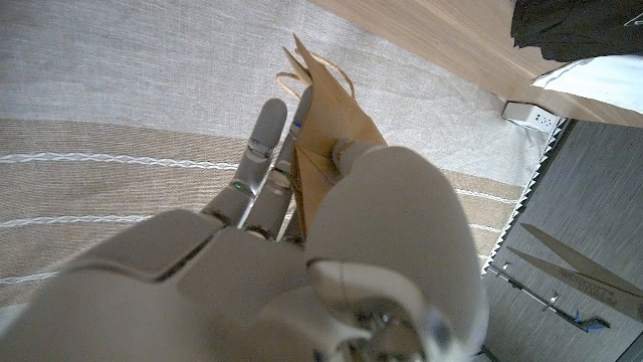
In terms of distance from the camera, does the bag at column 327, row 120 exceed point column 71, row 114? no
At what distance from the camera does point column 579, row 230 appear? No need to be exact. about 142 centimetres
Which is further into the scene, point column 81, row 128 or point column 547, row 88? point column 547, row 88
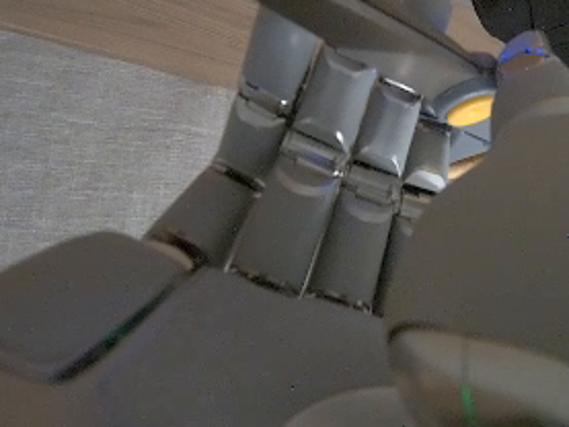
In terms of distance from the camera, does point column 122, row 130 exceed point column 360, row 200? yes
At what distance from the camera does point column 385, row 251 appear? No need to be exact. about 11 centimetres
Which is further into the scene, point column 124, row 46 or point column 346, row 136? point column 124, row 46
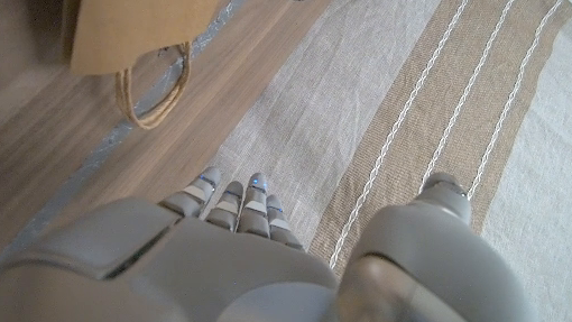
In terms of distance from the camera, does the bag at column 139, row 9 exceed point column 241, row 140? no
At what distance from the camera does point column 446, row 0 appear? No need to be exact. about 65 centimetres
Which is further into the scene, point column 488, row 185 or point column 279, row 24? point column 488, row 185
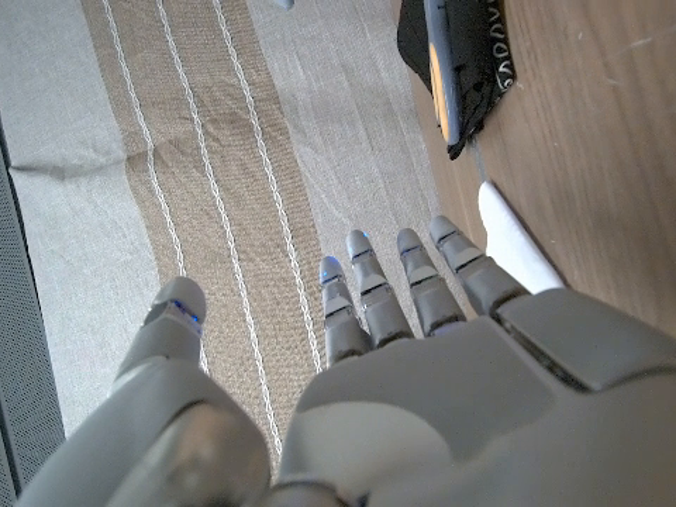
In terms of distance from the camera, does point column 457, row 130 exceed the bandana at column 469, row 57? yes
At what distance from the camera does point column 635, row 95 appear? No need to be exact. about 10 centimetres
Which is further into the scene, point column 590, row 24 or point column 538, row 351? point column 590, row 24
